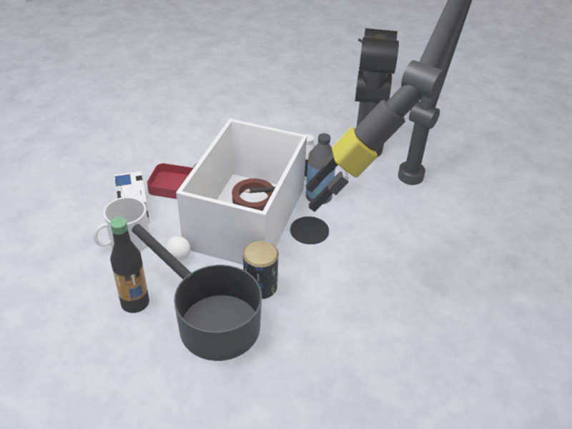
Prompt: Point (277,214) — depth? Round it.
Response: about 4 ft

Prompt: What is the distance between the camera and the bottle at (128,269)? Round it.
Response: about 4 ft

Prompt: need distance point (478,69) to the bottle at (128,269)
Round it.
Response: about 5 ft

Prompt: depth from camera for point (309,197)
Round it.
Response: about 5 ft

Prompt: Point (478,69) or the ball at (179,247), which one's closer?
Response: the ball at (179,247)

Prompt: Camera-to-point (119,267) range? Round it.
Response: about 4 ft

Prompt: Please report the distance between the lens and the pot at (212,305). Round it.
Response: about 4 ft

